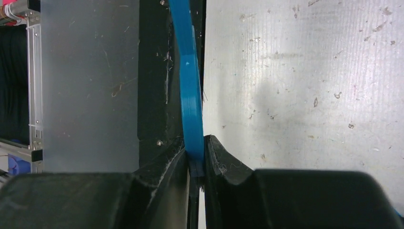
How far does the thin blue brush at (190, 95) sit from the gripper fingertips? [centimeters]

I'd put it at 5.1 cm.

